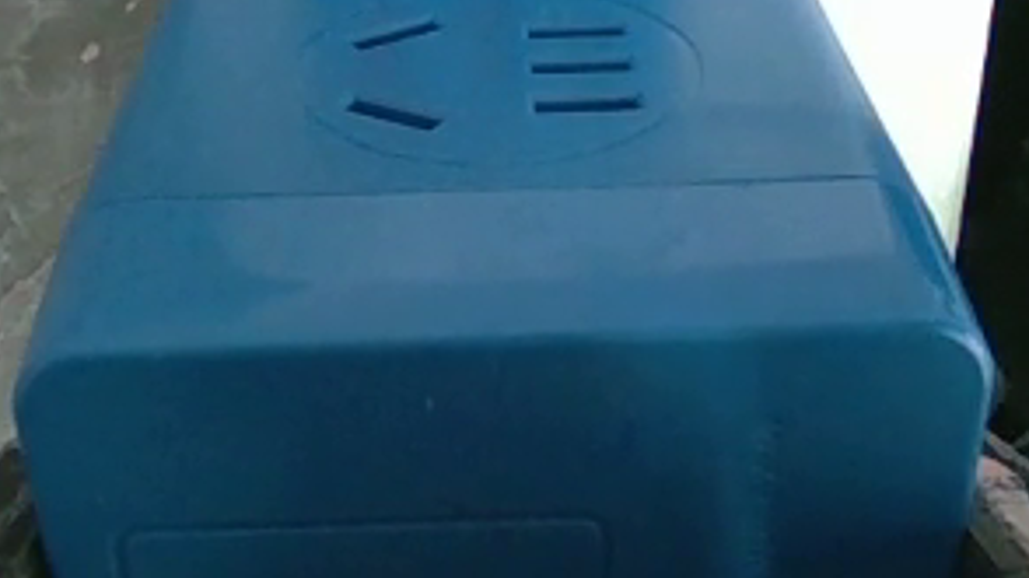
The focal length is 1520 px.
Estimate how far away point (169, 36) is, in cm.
12.2
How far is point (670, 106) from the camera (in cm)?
11.2
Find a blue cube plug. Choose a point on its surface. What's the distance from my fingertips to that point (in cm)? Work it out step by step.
Where the fingertips would meet: pixel (511, 388), depth ~ 14.9 cm
Blue cube plug: pixel (502, 404), depth ~ 9.0 cm
Ahead = object depth - fingertip depth = 9.0 - 14.9 = -5.9 cm
Right of the fingertips ~ 0.0 cm
Down from the fingertips ~ -0.6 cm
Total distance = sqrt(ahead**2 + right**2 + down**2) = sqrt((-5.9)**2 + 0.0**2 + (-0.6)**2) = 5.9 cm
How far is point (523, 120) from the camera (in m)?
0.110
